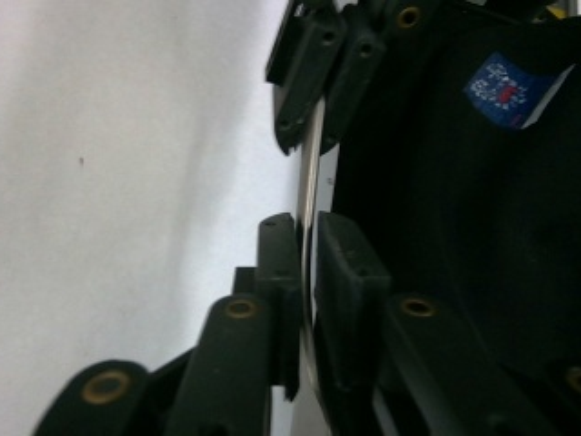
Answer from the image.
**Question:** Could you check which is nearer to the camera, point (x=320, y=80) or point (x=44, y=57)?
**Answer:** Point (x=320, y=80)

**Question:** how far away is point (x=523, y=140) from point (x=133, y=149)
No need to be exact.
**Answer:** 21 cm

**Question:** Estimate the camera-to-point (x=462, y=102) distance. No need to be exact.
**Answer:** 24 cm

